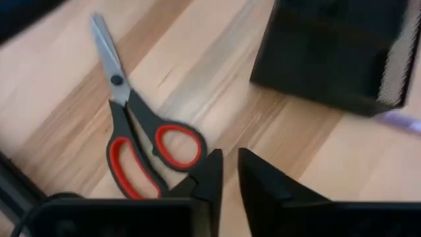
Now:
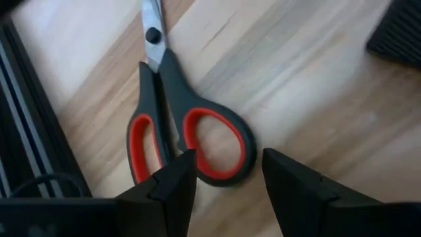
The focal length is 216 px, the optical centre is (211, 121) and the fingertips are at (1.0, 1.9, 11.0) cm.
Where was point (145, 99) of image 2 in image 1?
[119, 125]
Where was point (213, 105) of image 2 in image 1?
[173, 123]
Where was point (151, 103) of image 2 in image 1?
[125, 128]
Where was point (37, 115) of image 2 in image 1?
out of view
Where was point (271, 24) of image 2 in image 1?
[200, 70]
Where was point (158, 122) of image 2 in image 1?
[134, 140]
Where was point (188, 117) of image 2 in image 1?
[158, 133]
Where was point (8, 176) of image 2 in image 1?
out of view
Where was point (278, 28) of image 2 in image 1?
[206, 71]
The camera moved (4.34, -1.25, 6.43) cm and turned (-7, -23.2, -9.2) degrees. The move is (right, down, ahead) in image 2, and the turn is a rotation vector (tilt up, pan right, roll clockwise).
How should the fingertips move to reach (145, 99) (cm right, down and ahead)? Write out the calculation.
Match in image 1: (119, 125)
Lens distortion: small
Corrected for the turn = (119, 125) rotated by (7, 23.2, 9.2) degrees = (213, 92)
Parallax in x = 213 - 145 = 68 px
Pixels from centre = 213 - 211 = 2 px
Depth = (focal length * move right - pixels from centre * move ahead) / parallax = (216 * 4.34 - 2 * 6.43) / 68 = (937.44 - 12.86) / 68 = 924.58 / 68 = 13.6 cm
Right of the camera = (x - centre x) * depth / focal length = (145 - 211) * 13.6 / 216 = -4.2 cm
Down from the camera = (y - centre y) * depth / focal length = (99 - 121) * 13.6 / 216 = -1.4 cm
From the fingertips = (right, down, depth) - fingertips = (-4.2, -1.4, 13.6) - (1.0, 1.9, 11.0) = (-5.2, -3.3, 2.6) cm
Would closing now pinch that exact spot? no
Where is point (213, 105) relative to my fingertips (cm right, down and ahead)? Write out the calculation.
Match in image 1: (173, 123)
Lens distortion: small
Corrected for the turn = (173, 123) rotated by (7, 23.2, 9.2) degrees = (264, 97)
Parallax in x = 264 - 213 = 51 px
Pixels from centre = 264 - 211 = 53 px
Depth = (focal length * move right - pixels from centre * move ahead) / parallax = (216 * 4.34 - 53 * 6.43) / 51 = (937.44 - 340.79) / 51 = 596.65 / 51 = 11.7 cm
Right of the camera = (x - centre x) * depth / focal length = (213 - 211) * 11.7 / 216 = 0.1 cm
Down from the camera = (y - centre y) * depth / focal length = (105 - 121) * 11.7 / 216 = -0.9 cm
From the fingertips = (right, down, depth) - fingertips = (0.1, -0.9, 11.7) - (1.0, 1.9, 11.0) = (-0.9, -2.8, 0.7) cm
Would closing now pinch that exact spot? no
